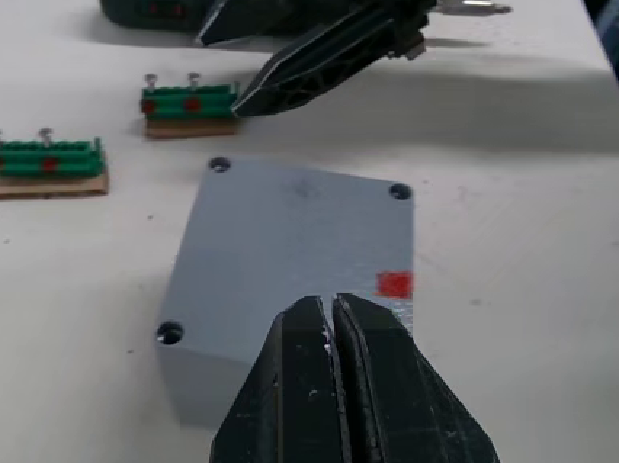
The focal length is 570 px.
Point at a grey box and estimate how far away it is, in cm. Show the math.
Pixel: (278, 232)
Endpoints: (167, 291), (409, 296)
Size in pixels = √((409 − 167)² + (296 − 291)²) = 242 px
Actual size ≈ 7.0 cm
Depth = focal length × actual size / size in pixels = 570 × 7.0 / 242 = 16.5 cm
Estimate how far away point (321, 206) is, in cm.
18.5
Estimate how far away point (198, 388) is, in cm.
17.1
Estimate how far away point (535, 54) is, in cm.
34.1
